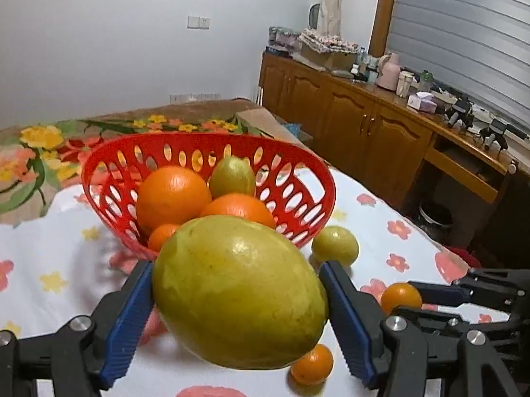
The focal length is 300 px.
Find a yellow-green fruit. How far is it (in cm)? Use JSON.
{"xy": [239, 291], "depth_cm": 8.9}
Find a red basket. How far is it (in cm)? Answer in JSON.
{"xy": [292, 166], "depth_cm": 35.0}
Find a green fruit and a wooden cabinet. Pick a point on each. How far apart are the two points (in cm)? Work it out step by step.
Green fruit: pixel (232, 176), depth ≈ 32.8 cm
Wooden cabinet: pixel (364, 128), depth ≈ 154.1 cm
Gap in the image plane ≈ 77.2 cm
Depth gap = 154.1 - 32.8 = 121.3 cm
Distance = sqrt(gap in the image plane^2 + depth gap^2) = sqrt(77.2^2 + 121.3^2) = 143.8 cm
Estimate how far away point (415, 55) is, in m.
1.55
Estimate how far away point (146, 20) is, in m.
1.70
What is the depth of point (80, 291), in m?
0.24
